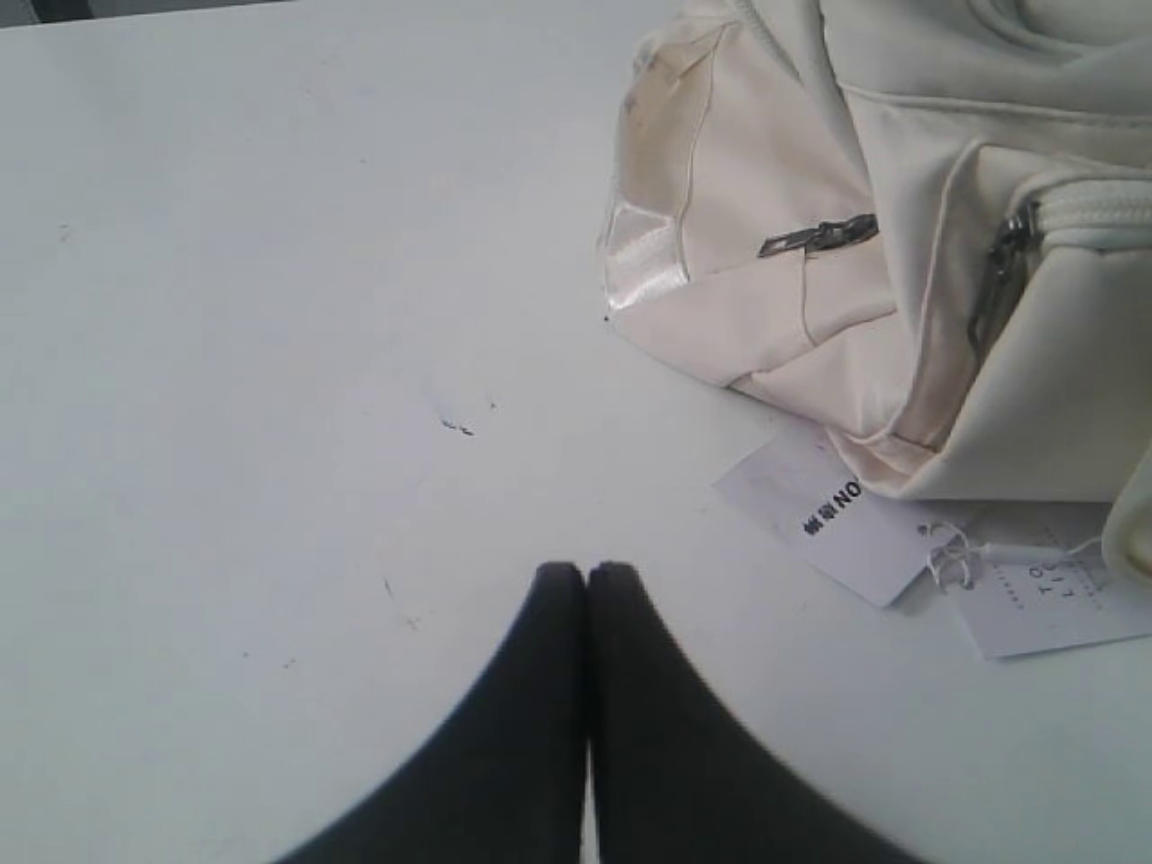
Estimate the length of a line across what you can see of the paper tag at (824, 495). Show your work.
Real size ≈ 6.3 cm
Endpoints: (755, 452), (926, 559)
Size in the image = sqrt((926 - 755)^2 + (559 - 452)^2) = 202 px
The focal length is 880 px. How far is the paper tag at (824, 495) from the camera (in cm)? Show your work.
Distance = focal length * real size / size in the image = 880 * 6.3 / 202 = 27.4 cm
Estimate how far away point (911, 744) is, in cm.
23.0
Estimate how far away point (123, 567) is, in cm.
28.7
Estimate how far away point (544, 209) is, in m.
0.434
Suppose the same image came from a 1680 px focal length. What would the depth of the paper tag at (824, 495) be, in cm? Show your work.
Distance = focal length * real size / size in the image = 1680 * 6.3 / 202 = 52.4 cm
